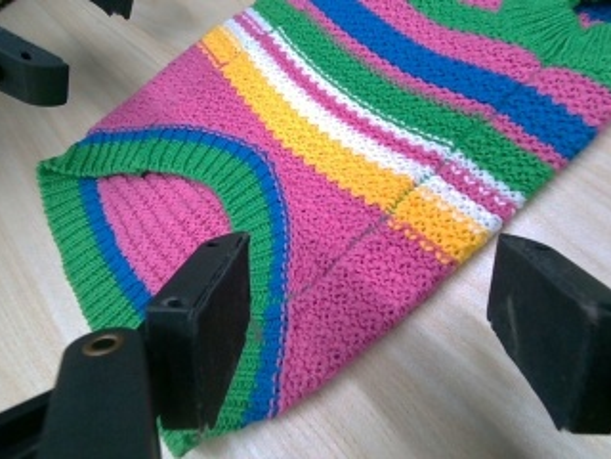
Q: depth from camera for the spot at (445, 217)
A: about 5.1 inches
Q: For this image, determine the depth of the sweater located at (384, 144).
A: about 5.9 inches
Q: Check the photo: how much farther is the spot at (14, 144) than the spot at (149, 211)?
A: about 2.0 inches
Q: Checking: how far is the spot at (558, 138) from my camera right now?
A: about 5.2 inches
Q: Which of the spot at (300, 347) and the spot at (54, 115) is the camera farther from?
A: the spot at (54, 115)
